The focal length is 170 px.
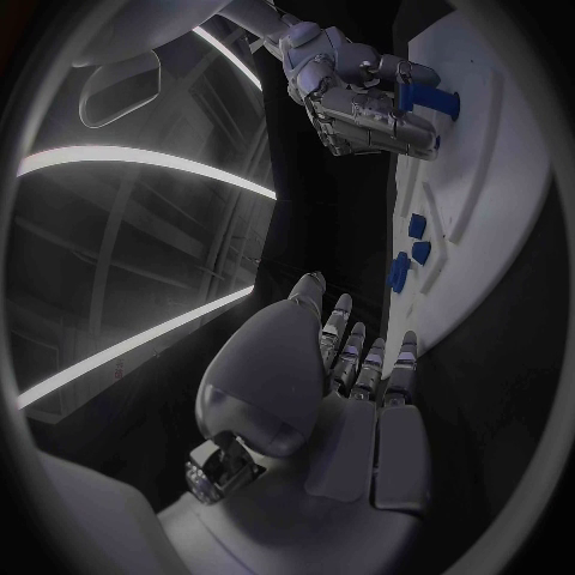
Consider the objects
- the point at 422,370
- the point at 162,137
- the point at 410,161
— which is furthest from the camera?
the point at 162,137

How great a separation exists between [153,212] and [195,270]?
3.424ft

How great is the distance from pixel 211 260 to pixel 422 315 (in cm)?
287.0

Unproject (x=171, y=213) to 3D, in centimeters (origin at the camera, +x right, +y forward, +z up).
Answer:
(-162.2, 182.7, 82.4)

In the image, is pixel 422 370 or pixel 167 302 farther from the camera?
pixel 167 302

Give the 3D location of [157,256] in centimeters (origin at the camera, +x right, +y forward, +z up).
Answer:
(-175.4, 174.5, 33.4)

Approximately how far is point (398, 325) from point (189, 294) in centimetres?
283.3

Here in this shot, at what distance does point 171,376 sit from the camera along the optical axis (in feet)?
2.436

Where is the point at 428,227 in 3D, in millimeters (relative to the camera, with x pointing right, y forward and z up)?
(150, 134, 53)

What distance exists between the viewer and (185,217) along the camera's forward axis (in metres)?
2.047

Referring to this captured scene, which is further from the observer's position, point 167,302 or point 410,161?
point 167,302

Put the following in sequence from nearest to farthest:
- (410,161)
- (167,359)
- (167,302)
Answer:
1. (410,161)
2. (167,359)
3. (167,302)

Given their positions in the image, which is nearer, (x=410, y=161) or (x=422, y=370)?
(x=422, y=370)

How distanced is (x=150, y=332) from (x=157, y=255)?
1.053 m

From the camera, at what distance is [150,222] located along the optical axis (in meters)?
1.549

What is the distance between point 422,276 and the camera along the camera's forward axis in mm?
139

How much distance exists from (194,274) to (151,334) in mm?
1451

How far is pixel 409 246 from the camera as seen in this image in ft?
0.729

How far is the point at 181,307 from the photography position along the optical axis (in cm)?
226.5

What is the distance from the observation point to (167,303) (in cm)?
200.3

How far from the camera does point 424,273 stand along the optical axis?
13.4cm

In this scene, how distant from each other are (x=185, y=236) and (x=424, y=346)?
2.716m

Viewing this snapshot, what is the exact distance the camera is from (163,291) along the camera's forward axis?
192.0cm
